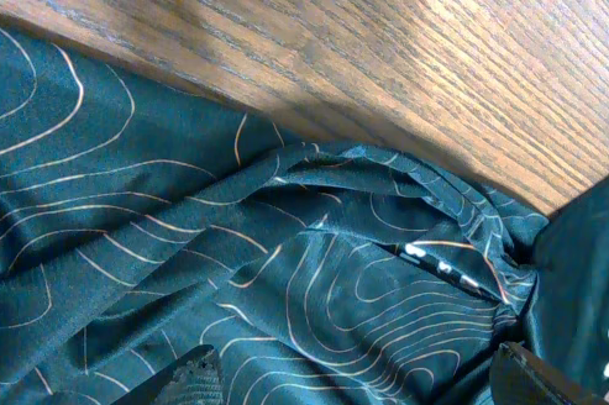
Q: Give the lateral move that would center the gripper on the fabric located at (x=174, y=230). In centimeters, please. Leave out the unit. Count right as positive.
A: -7.2
Q: How far does the hand have to reach forward to get level with the fabric located at (x=174, y=230)? In centimeters, please. Leave out the unit.
A: 7.1
